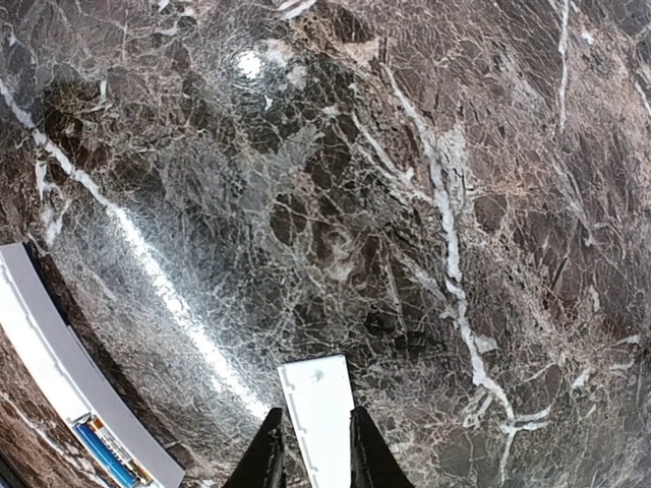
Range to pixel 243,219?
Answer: 13.7 cm.
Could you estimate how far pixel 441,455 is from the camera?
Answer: 15.0 cm.
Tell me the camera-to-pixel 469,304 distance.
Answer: 13.9 cm.
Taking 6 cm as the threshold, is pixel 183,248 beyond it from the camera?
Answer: Yep.
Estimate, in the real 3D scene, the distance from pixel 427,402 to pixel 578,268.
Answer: 9.8 cm.
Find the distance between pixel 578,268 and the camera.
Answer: 13.6 cm.
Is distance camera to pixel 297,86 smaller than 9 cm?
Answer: Nope.
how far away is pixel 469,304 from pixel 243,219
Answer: 10.2 cm.
